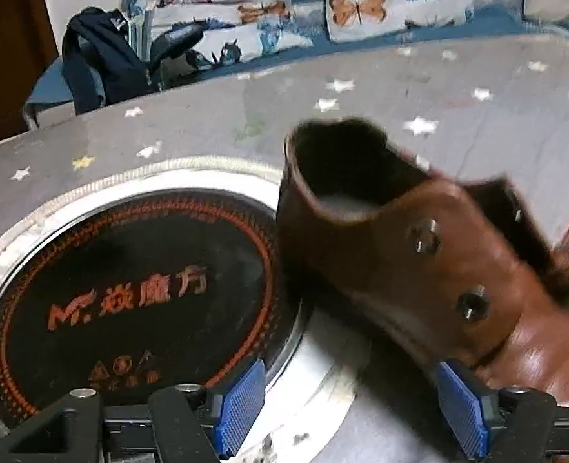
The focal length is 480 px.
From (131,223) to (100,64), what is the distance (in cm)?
98.3

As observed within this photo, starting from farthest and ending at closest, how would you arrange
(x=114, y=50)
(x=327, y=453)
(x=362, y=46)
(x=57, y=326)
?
(x=362, y=46) > (x=114, y=50) > (x=57, y=326) > (x=327, y=453)

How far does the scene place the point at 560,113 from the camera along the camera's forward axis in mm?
401

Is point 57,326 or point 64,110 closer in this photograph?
point 57,326

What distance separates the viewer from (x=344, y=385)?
21.7 cm

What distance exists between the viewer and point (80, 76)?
1162mm

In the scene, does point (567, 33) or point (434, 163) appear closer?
point (434, 163)

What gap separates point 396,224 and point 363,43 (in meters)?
1.58

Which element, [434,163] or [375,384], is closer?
[375,384]

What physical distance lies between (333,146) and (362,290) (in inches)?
3.57

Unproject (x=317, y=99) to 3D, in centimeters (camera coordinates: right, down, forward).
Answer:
(3.1, -13.4, 47.2)

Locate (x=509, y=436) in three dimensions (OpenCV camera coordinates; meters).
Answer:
(0.041, 0.038, 0.076)

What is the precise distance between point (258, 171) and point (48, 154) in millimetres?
263

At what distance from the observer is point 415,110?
16.87 inches

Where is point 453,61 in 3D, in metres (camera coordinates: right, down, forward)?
(0.197, -0.206, 0.523)

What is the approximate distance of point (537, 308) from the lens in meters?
0.15

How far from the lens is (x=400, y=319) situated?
17.4 cm

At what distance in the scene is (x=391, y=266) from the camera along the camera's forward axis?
0.556 ft

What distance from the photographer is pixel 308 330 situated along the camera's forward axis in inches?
9.87

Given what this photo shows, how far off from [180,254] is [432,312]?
0.654 feet

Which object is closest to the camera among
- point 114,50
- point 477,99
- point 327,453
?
point 327,453

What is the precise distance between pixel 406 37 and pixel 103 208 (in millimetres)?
1480

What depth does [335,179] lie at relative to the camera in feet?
0.86
